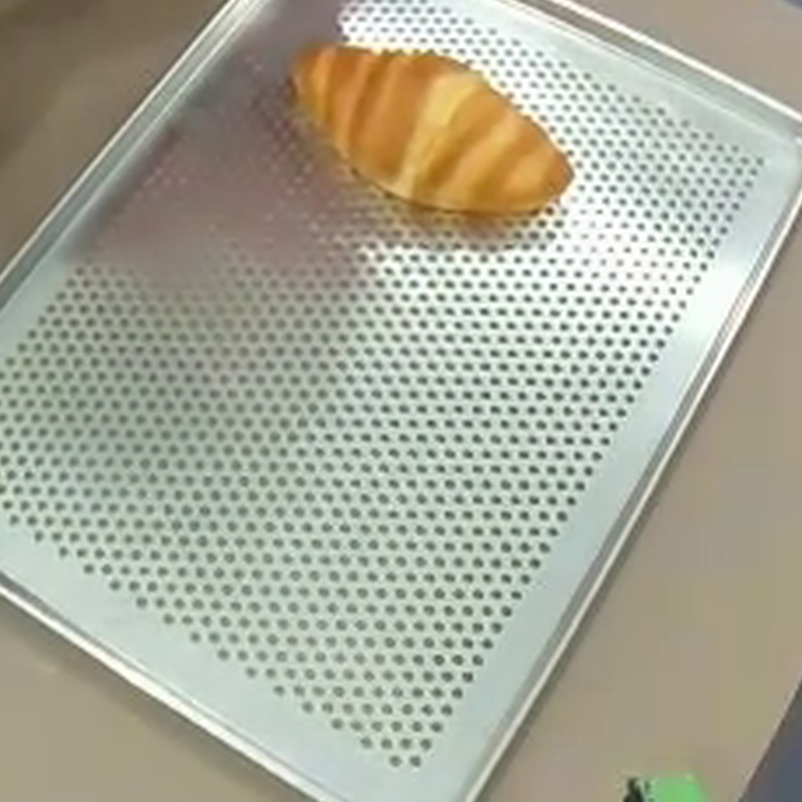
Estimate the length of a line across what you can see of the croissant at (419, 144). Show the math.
Physical span ≈ 6.5 cm
Opposite edges: (393, 190), (463, 68)
Span in the image = sqrt((463 - 393)^2 + (190 - 68)^2) = 141 px
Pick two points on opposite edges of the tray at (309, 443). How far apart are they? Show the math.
Physical span ≈ 30.6 cm
Opposite edges: (93, 168), (640, 509)
Span in the image = sqrt((640 - 93)^2 + (509 - 168)^2) = 645 px
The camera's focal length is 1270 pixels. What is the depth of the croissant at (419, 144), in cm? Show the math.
Distance = focal length * physical span / span in the image = 1270 * 6.5 / 141 = 58.5 cm
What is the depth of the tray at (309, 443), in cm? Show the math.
Distance = focal length * physical span / span in the image = 1270 * 30.6 / 645 = 60.3 cm
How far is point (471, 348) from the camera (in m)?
0.57
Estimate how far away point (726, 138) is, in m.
0.60
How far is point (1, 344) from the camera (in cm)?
58.6
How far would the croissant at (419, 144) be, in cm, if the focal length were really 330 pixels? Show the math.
Distance = focal length * physical span / span in the image = 330 * 6.5 / 141 = 15.2 cm
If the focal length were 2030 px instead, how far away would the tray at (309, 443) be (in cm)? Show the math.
Distance = focal length * physical span / span in the image = 2030 * 30.6 / 645 = 96.3 cm
